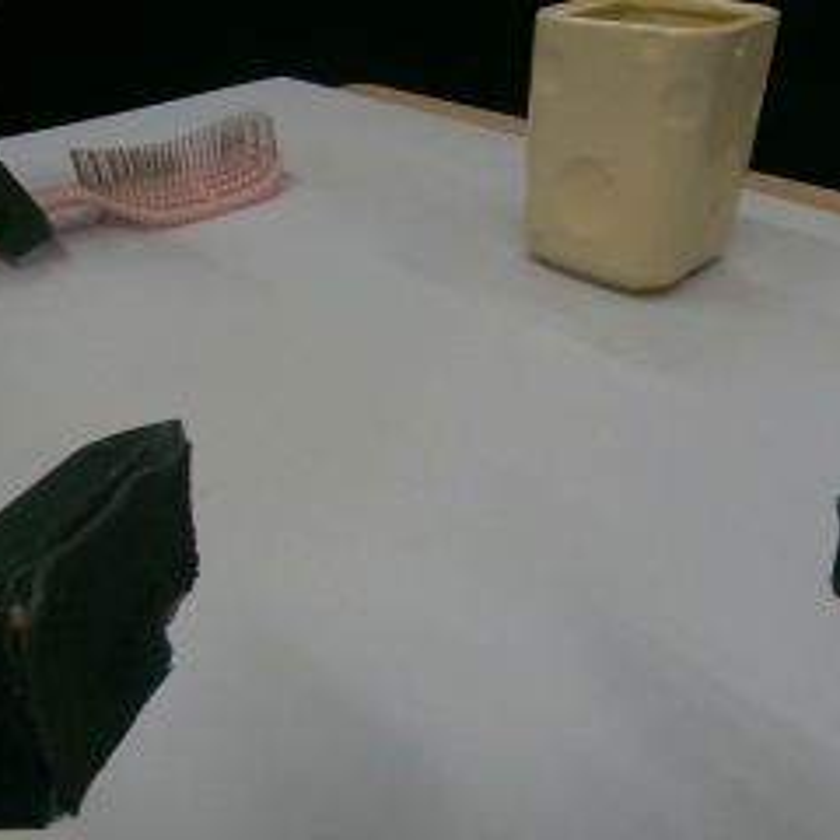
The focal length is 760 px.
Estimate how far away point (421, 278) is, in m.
0.36
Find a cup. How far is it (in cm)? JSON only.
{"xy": [652, 64], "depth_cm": 28.3}
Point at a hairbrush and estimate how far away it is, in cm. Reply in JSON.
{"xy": [162, 183], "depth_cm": 42.7}
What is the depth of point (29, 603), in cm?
6.2
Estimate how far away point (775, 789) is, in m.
0.16
